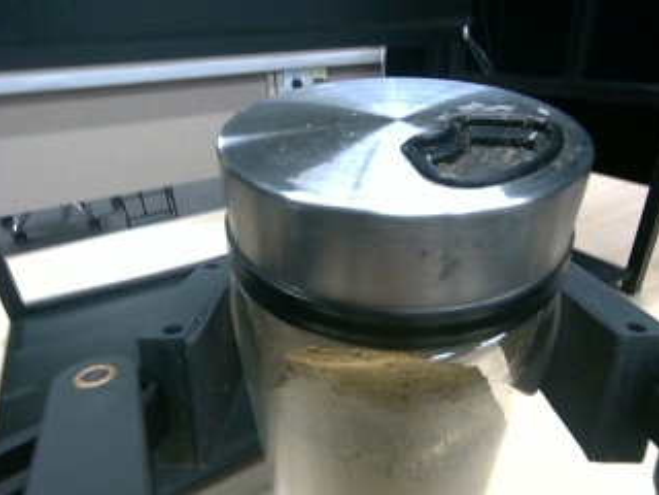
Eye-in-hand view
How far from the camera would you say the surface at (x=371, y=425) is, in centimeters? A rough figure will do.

Roughly 6 cm from the viewpoint.

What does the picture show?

A clear jar of brownish powder with a shiny metal lid sits between two dark gripper jaws, with a light tabletop and a pale panel behind it.

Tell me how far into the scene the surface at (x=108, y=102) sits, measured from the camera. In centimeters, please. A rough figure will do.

Maybe 127 cm.

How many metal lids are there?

One metal lid

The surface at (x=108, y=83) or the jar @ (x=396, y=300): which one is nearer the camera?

The jar @ (x=396, y=300) is closer to the camera.

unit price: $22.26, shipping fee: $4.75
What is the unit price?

$22.26

